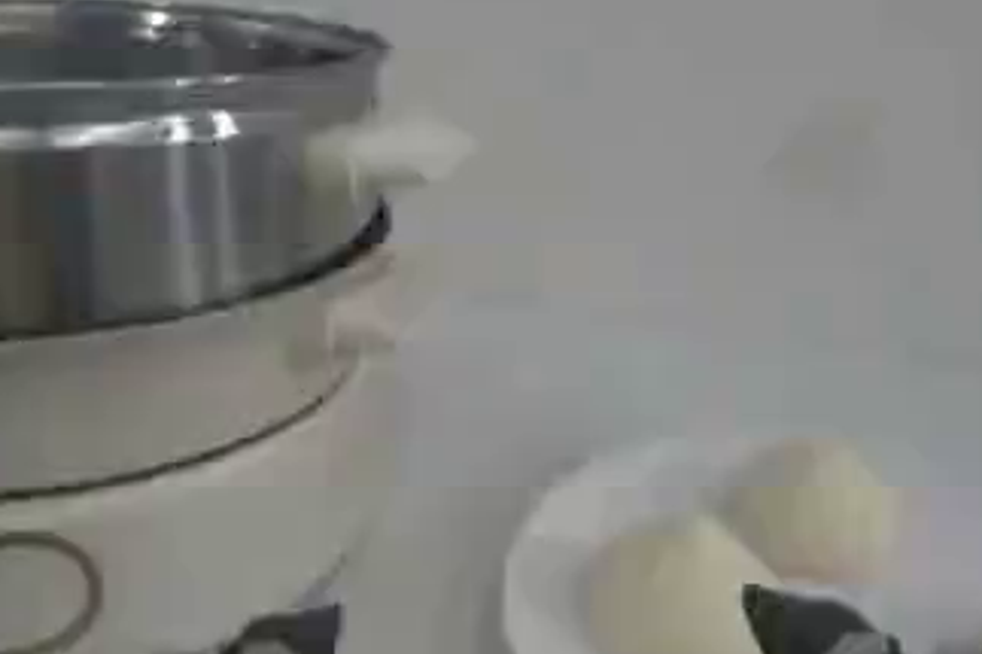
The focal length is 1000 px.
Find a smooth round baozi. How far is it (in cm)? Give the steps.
Location: (807, 503)
Opposite edges: (756, 457), (881, 573)
Apparent span = sqrt((881 - 756)**2 + (573 - 457)**2) = 171 px
Actual span ~ 8.4 cm
Distance = focal length * actual span / apparent span = 1000 * 8.4 / 171 = 49.1 cm
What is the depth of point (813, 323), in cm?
75.0
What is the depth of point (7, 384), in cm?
29.7
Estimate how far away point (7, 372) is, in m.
0.296
